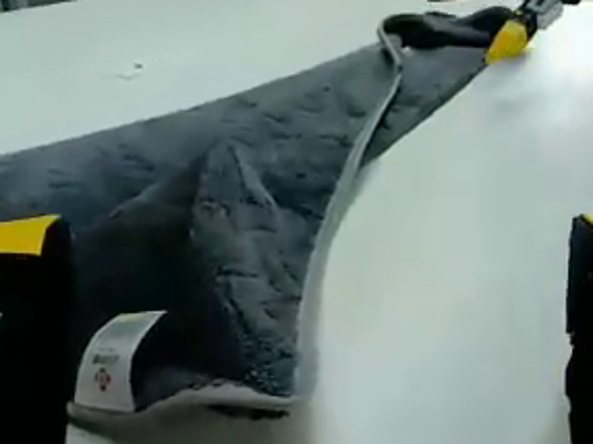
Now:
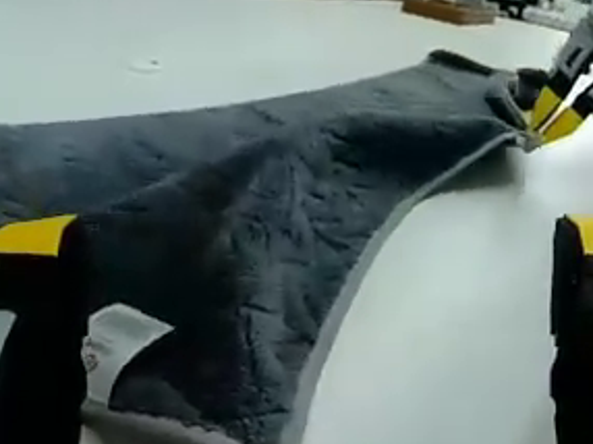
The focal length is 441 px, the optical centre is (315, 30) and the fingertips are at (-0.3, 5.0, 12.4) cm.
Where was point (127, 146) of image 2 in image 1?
[113, 161]
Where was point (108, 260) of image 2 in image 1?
[94, 268]
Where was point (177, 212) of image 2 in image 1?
[154, 213]
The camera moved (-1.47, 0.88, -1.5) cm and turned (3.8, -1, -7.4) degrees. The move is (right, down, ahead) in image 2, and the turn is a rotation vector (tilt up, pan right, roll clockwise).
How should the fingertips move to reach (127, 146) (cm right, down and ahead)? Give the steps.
Match in image 1: (113, 161)
Lens distortion: too large to triangulate
Depth: about 29.5 cm
Right of the camera: about -13.8 cm
Down from the camera: about 8.5 cm
From the fingertips = (right, down, depth) - fingertips = (-13.8, 8.5, 29.5) - (-0.3, 5.0, 12.4) = (-13.5, 3.5, 17.1) cm
Is that point where the fingertips would close? no
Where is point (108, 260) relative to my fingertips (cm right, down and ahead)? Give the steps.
Match in image 1: (94, 268)
Lens distortion: too large to triangulate
Depth: about 17.5 cm
Right of the camera: about -10.0 cm
Down from the camera: about 11.1 cm
From the fingertips = (right, down, depth) - fingertips = (-10.0, 11.1, 17.5) - (-0.3, 5.0, 12.4) = (-9.7, 6.1, 5.1) cm
Is that point where the fingertips would close? no
